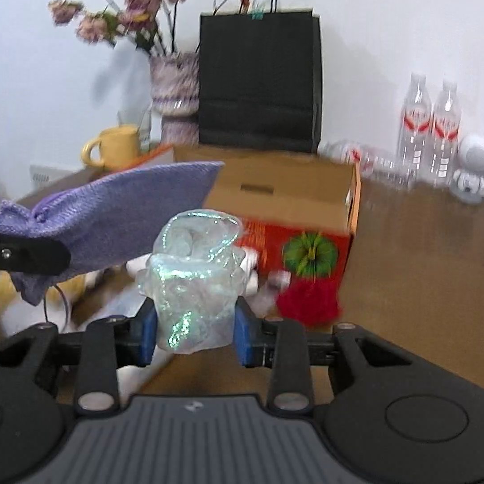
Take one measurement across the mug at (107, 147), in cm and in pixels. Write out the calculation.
Physical size ≈ 12.9 cm
Opposite edges: (82, 150), (139, 145)
Size in the image = sqrt((139 - 82)^2 + (150 - 145)^2) = 57 px
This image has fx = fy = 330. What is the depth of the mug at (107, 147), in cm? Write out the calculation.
Depth = focal length * physical size / size in the image = 330 * 12.9 / 57 = 74.7 cm
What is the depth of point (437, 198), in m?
0.52
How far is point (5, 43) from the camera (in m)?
1.15
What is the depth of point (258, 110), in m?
0.64
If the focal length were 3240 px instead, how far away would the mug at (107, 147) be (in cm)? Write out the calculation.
Depth = focal length * physical size / size in the image = 3240 * 12.9 / 57 = 733.3 cm
